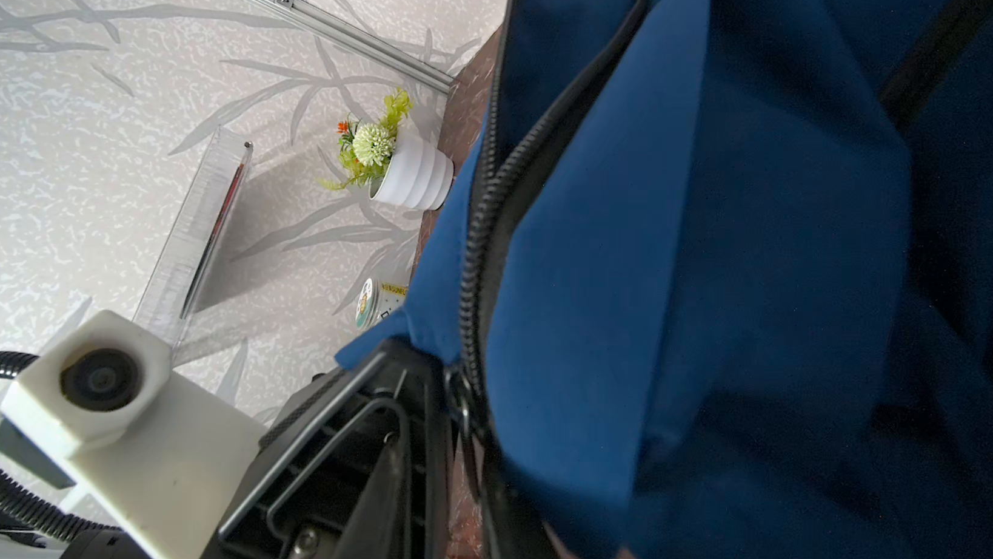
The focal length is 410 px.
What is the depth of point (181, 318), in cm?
63.4
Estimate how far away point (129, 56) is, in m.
0.69
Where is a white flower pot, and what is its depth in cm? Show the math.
Pixel: (419, 176)
Edge pixels: (405, 206), (430, 144)
Apparent span = √((430 - 405)² + (206 - 144)²) = 67 px
True span ≈ 10.5 cm
Depth = focal length × true span / apparent span = 410 × 10.5 / 67 = 64.3 cm
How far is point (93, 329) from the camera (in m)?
0.13
